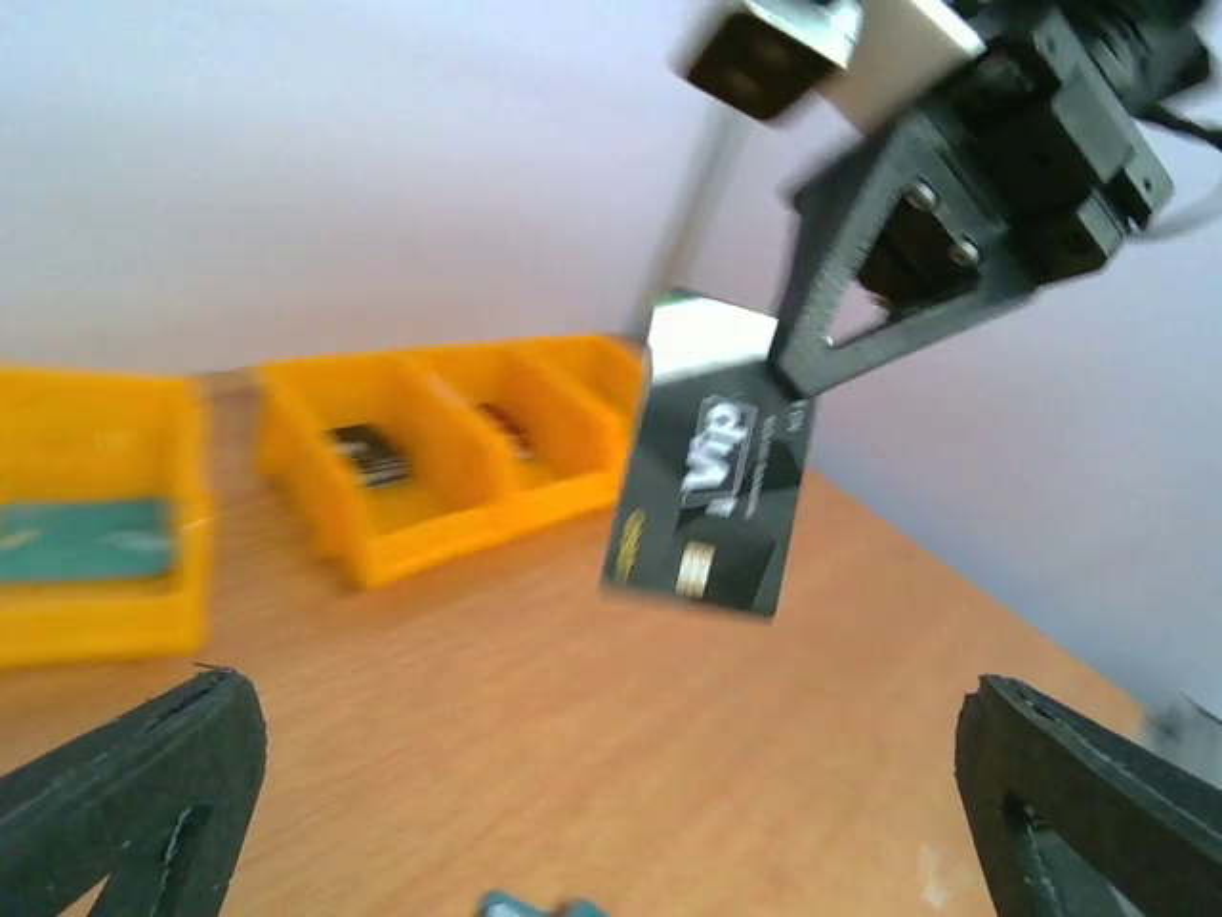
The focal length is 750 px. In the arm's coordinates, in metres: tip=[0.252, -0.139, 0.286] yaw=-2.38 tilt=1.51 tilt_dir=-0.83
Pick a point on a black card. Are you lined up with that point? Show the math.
Black card: pixel (701, 530)
Where the gripper would land, going straight down: below the picture
Gap right in the picture ≈ 0.036 m
Gap up in the picture ≈ 0.103 m
Picture right, in the arm's axes = (cos(yaw), sin(yaw)) = (cos(-2.38), sin(-2.38)) = (-0.724, -0.690)
Picture up, in the arm's axes = (-sin(yaw), cos(yaw)) = (0.690, -0.724)
Move = gap right × picture right + gap up × picture up = 0.036 × (-0.724, -0.690) + 0.103 × (0.690, -0.724) = (0.045, -0.099) m
Target = tip + move = (0.252, -0.139) + (0.045, -0.099) = (0.297, -0.238) m
Distance to move = √(0.045² + (-0.099)²) = 0.109 m
Lined up (within 0.02 m)? 0.109 ≥ 0.02, so no
